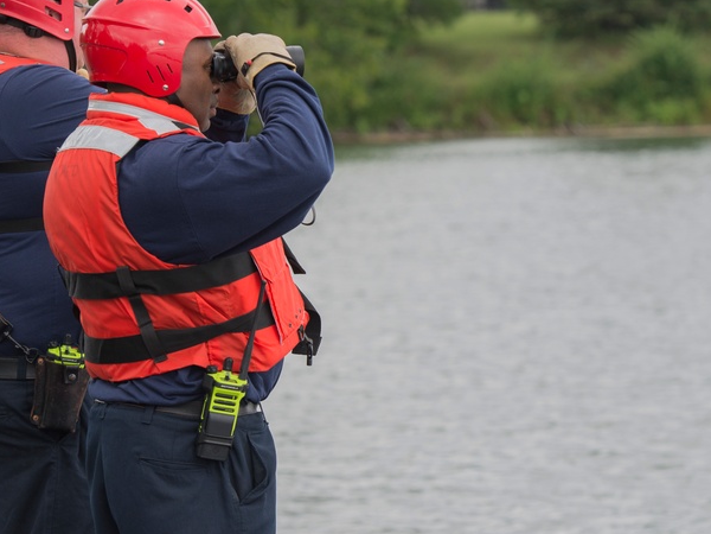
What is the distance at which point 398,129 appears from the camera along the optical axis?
48371 millimetres

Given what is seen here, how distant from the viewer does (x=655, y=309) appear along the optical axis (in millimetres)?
13934

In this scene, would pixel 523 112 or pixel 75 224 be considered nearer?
pixel 75 224

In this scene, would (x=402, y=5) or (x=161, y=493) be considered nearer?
(x=161, y=493)

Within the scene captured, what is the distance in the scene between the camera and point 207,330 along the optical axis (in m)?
3.81

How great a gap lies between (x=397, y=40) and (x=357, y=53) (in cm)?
849

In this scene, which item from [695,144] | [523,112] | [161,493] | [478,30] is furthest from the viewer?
[478,30]

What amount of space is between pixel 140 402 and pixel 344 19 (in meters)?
44.6

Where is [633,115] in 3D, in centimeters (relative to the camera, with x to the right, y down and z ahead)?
(777, -423, 4780)

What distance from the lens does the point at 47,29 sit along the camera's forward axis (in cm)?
464

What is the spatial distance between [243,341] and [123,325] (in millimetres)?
266

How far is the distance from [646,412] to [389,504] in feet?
8.25

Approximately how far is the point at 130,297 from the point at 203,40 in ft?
1.96

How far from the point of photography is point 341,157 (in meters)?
37.7

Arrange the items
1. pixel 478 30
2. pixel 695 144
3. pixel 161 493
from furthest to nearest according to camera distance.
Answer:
pixel 478 30
pixel 695 144
pixel 161 493

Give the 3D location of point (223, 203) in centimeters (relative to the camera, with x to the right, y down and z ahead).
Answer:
(-28, -13, 367)

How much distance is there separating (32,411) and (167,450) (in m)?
0.90

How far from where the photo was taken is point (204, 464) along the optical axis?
379cm

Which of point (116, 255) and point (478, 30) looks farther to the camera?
point (478, 30)

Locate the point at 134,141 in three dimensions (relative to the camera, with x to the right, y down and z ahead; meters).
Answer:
(-0.48, -0.27, 3.72)

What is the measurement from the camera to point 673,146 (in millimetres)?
37734

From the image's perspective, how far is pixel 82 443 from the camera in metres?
4.67

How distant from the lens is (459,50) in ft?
184
